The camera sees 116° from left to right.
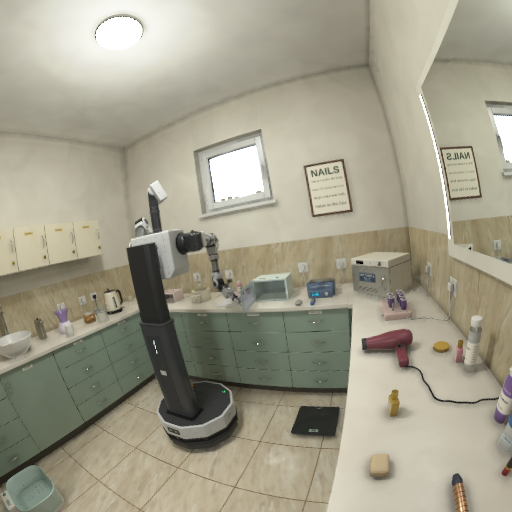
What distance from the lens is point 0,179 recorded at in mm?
1290

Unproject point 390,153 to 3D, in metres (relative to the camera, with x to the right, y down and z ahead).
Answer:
(1.080, -0.823, 1.710)

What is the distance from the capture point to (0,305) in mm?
1174

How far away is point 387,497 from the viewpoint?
11.31 inches

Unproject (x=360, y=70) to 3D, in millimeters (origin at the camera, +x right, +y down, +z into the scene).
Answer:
(910, -1615, 1644)

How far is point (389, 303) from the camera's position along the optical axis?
1.19 meters

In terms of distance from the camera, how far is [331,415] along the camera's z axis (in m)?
1.46

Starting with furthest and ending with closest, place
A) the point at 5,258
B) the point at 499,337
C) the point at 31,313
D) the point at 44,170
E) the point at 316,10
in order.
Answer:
the point at 44,170, the point at 31,313, the point at 5,258, the point at 316,10, the point at 499,337

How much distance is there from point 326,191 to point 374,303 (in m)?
0.98

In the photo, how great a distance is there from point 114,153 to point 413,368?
3389mm

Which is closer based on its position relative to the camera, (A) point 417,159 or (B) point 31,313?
(A) point 417,159

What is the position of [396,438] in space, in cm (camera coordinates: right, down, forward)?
(35.1, 45.6, 44.3)

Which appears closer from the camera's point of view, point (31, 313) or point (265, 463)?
point (265, 463)

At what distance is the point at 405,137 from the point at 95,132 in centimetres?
281.6

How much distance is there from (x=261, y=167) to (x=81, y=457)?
9.201ft

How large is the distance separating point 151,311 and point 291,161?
5.221ft

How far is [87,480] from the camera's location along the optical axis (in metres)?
0.89

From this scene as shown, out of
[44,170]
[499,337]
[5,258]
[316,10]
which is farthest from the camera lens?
[44,170]

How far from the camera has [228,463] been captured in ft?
3.86

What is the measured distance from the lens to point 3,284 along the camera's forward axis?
1.32m

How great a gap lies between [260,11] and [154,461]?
114.65 inches

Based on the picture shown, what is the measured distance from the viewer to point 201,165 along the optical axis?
2.41 meters

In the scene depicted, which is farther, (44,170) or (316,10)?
(44,170)
